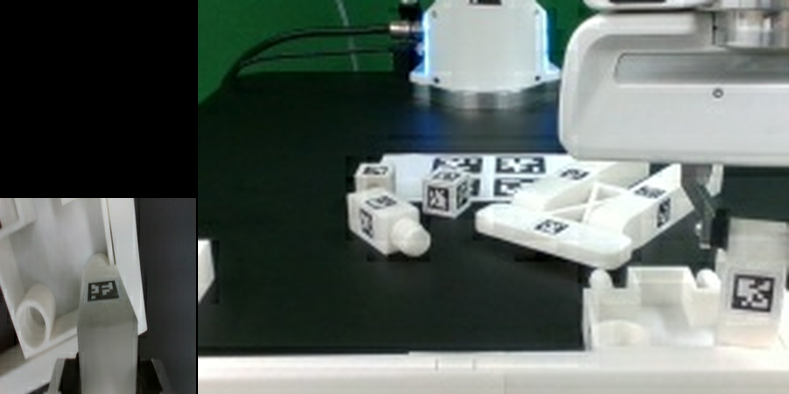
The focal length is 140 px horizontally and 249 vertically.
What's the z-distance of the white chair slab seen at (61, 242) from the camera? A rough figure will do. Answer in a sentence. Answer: From the lens, the white chair slab seen at (61, 242) is about 143 millimetres away.
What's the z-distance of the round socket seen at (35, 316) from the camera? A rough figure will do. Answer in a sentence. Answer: From the lens, the round socket seen at (35, 316) is about 154 millimetres away.
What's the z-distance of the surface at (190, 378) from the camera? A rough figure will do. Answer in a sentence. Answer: From the lens, the surface at (190, 378) is about 195 millimetres away.
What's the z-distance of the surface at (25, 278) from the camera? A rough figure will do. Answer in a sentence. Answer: From the lens, the surface at (25, 278) is about 149 millimetres away.
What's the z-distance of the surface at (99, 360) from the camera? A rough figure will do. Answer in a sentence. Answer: From the lens, the surface at (99, 360) is about 69 millimetres away.
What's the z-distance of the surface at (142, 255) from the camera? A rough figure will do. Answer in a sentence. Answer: From the lens, the surface at (142, 255) is about 152 millimetres away.
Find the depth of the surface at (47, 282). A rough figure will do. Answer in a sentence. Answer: The camera is separated from the surface at (47, 282) by 151 millimetres.
